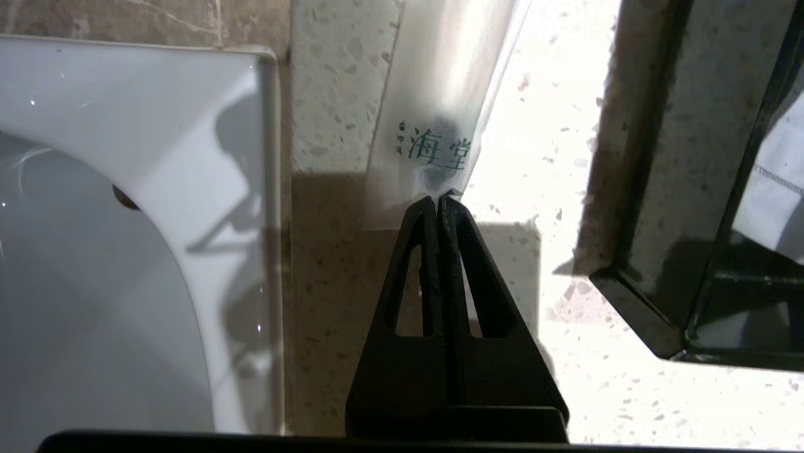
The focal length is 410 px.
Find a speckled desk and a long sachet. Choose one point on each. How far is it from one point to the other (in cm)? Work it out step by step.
Speckled desk: pixel (534, 158), depth: about 13.1 cm
Long sachet: pixel (436, 113), depth: about 12.2 cm
Gap in the image plane: about 3.4 cm
Depth gap = 13.1 - 12.2 = 0.9 cm
Distance = sqrt(gap in the image plane^2 + depth gap^2) = sqrt(3.4^2 + 0.9^2) = 3.5 cm
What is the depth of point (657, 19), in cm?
12.0
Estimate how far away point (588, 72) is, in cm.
12.4
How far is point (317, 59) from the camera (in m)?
0.12
